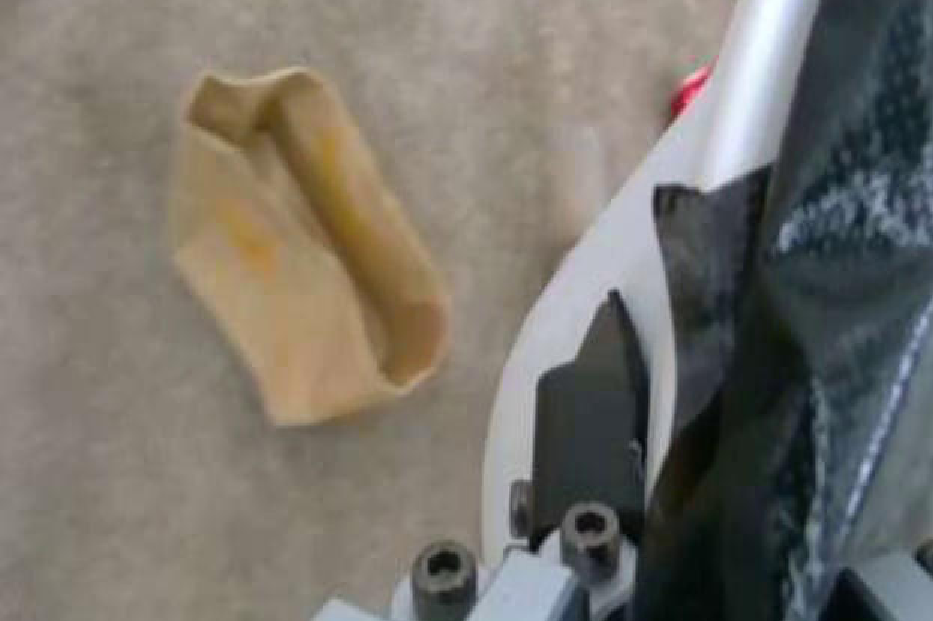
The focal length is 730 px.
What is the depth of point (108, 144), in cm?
43.7
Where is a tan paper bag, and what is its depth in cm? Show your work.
Location: (298, 244)
Edges: (194, 294), (389, 187)
Apparent size = √((389 − 194)² + (294 − 187)²) = 222 px
Physical size ≈ 13.0 cm
Depth = focal length × physical size / apparent size = 730 × 13.0 / 222 = 42.7 cm
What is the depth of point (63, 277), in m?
0.413
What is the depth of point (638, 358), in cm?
11.8
